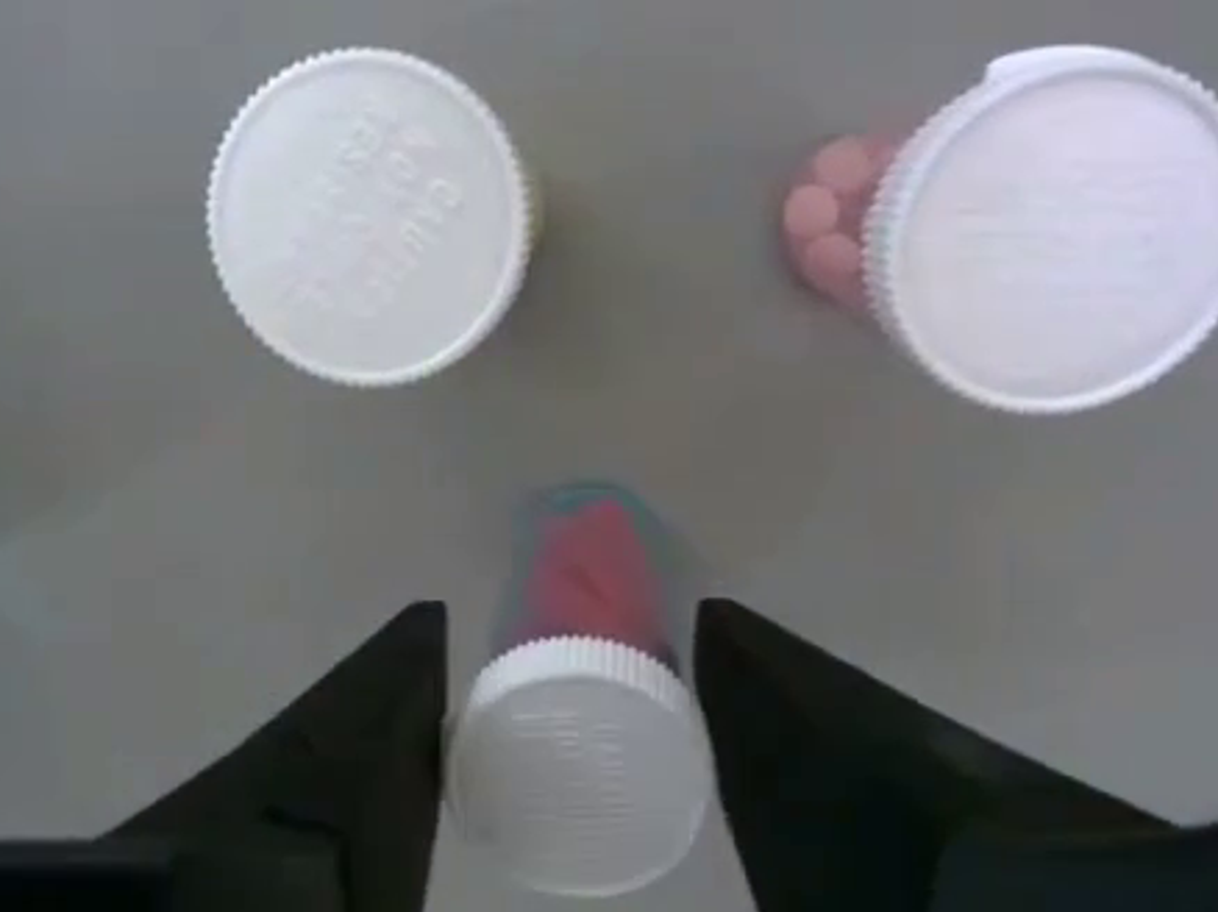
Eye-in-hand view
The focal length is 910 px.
Prompt: From where this photo was taken, how far away is the round white bottle cap at x=577, y=768 (m)? No need to be exact.
Response: 0.08 meters.

